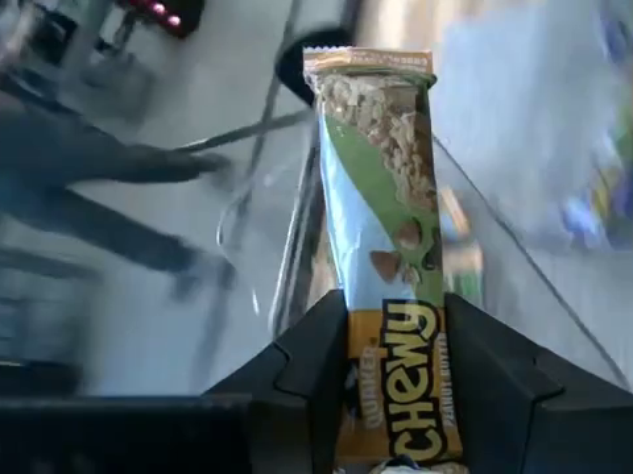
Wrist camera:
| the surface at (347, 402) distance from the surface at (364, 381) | 0.5 cm. |
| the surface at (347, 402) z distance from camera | 8.7 cm. |
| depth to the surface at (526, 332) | 25.5 cm. |
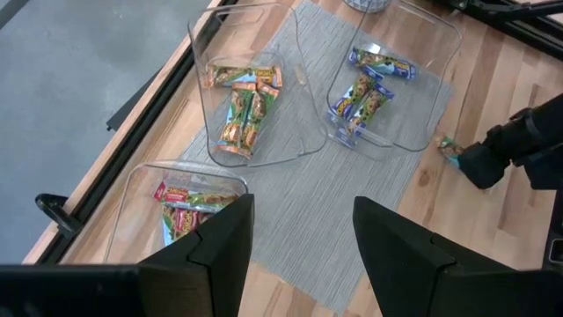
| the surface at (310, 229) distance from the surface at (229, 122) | 22.8 cm. |
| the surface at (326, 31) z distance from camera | 58.0 cm. |
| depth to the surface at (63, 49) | 143.3 cm. |
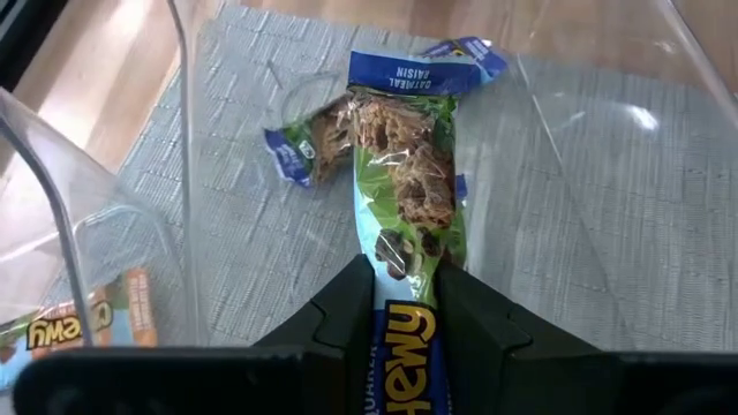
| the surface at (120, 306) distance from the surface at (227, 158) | 9.3 cm. |
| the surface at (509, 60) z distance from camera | 22.8 cm. |
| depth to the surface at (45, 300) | 19.2 cm. |
